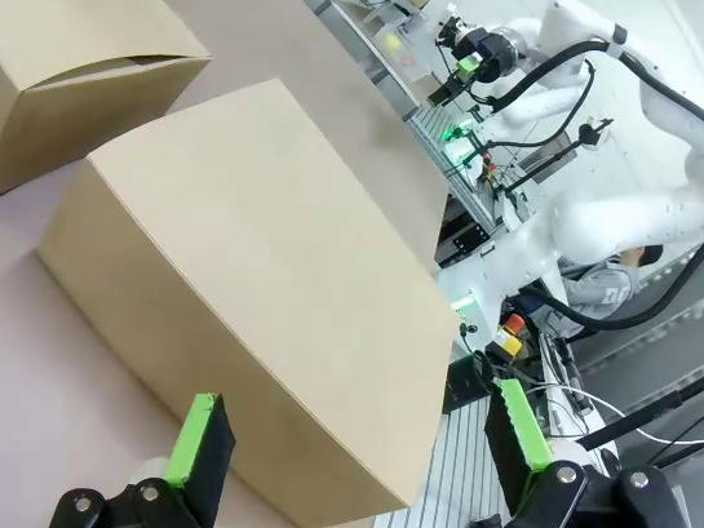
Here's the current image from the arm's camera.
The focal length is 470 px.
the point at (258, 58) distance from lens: 58.6 cm
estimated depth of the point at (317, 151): 34.5 cm
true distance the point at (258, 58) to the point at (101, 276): 47.0 cm
